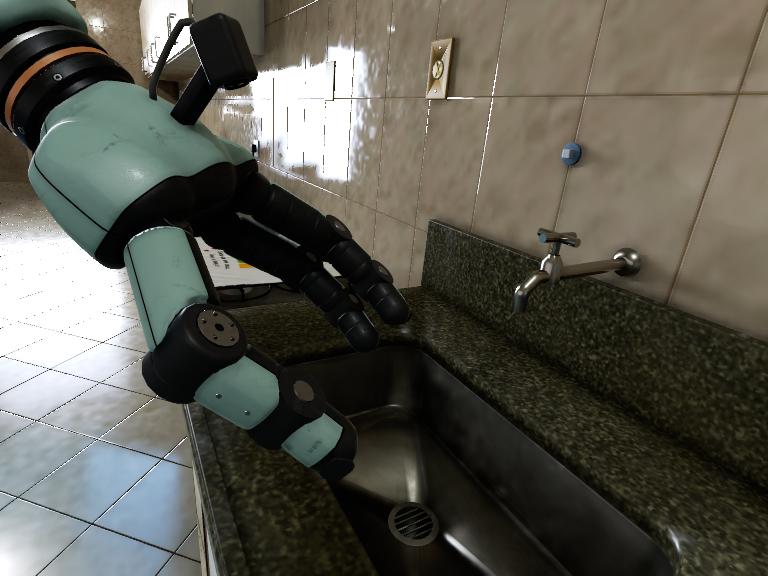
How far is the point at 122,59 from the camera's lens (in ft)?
14.641

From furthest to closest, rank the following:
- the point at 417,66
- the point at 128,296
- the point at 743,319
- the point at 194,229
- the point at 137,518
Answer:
the point at 128,296 > the point at 137,518 > the point at 417,66 > the point at 743,319 > the point at 194,229

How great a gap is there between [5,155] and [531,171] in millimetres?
8270

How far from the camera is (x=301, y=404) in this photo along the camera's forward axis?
16.7 cm

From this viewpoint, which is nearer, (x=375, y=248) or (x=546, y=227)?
(x=546, y=227)

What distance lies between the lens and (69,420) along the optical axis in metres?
1.820

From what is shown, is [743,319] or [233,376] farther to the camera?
[743,319]

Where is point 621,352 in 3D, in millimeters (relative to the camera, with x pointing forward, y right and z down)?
(628, 344, 93)

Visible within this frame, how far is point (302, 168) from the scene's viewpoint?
5.666 feet

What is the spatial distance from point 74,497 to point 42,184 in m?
1.763

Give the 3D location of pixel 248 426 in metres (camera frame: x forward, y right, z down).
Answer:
(0.166, -0.052, 0.053)

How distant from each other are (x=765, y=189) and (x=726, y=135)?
78mm

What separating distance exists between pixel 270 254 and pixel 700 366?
0.550 meters

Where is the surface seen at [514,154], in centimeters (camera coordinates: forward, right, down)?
(78.7, 23.7, -24.2)

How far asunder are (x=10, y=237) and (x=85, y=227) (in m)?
5.128

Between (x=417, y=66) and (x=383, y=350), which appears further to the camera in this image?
(x=417, y=66)

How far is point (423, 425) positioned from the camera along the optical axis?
2.643 feet

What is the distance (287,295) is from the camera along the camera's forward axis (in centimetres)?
121.0

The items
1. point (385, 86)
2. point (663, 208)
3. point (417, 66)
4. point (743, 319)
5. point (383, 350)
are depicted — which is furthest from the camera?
point (385, 86)

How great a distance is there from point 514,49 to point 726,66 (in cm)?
34.9

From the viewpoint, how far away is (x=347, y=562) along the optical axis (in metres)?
0.376

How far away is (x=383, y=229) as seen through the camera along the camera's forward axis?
1.224 metres

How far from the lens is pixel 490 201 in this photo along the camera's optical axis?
2.793 feet
